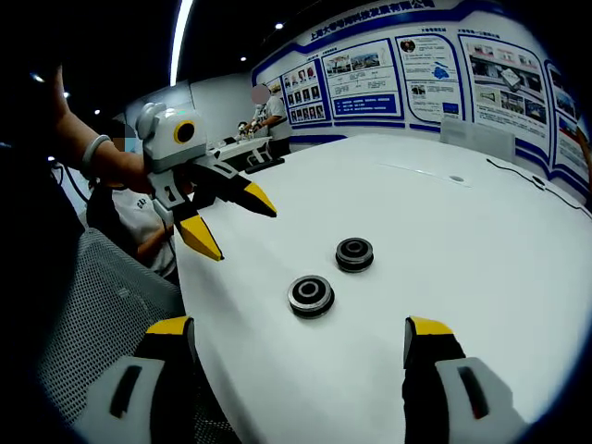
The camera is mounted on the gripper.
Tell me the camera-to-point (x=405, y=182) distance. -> Approximately 38.4 cm.
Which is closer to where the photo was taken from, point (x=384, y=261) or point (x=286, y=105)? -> Point (x=384, y=261) is nearer.
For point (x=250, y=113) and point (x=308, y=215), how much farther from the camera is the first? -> My estimate is 368.4 cm.
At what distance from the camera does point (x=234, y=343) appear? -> Maybe 15.5 cm.
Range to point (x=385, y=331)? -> About 14.0 cm.
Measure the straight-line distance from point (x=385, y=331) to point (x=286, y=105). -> Around 377.5 cm.
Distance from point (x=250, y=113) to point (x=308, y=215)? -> Somewhere around 475.9 cm.
